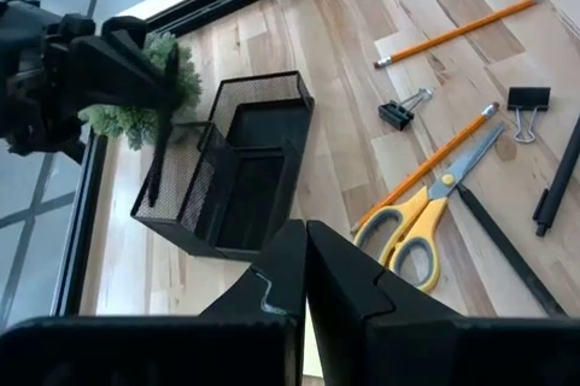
Query: To lose sight of the scissors at column 400, row 227 as quickly as possible by panning, which way should the camera go, right or left?
Result: Left.
Query: Suppose the planner flips the frame vertically. Which side, right or left, holds the scissors at column 400, row 227?
Result: Right.
Query: To bring the black pen at column 548, row 205 to the middle of the view, should the viewport pan left or right?
Result: Right.
Query: From the viewpoint of someone looking back toward the camera, is the black pen at column 548, row 205 on their left or right?
Result: Left.
